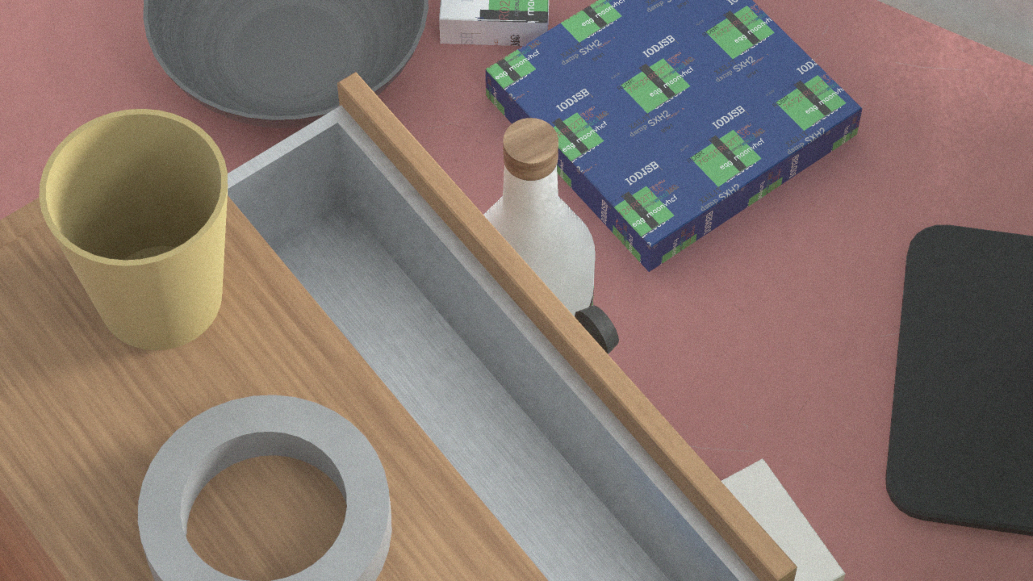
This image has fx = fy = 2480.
Length of the straight line joining the box at (x=674, y=113) and the cup at (x=141, y=213) (cm)? Round it. Write numbers in words.

Fifty-six centimetres

Length of the straight line joining the point at (x=671, y=144) and the point at (x=853, y=199) (cm)? Round it. Write numbers in words.

Thirteen centimetres

Length of the straight line joining the point at (x=890, y=313) and the point at (x=253, y=361) (cm)? Round it. Write numbers in words.

Fifty-eight centimetres

Length of the straight line joining the point at (x=759, y=517) and the point at (x=570, y=218) (cm)? Round it. Write numbers in words.

Twenty-two centimetres

From the camera, how far is the point at (x=253, y=361) (cm)? Round it. Write numbers in words.

One hundred twenty centimetres

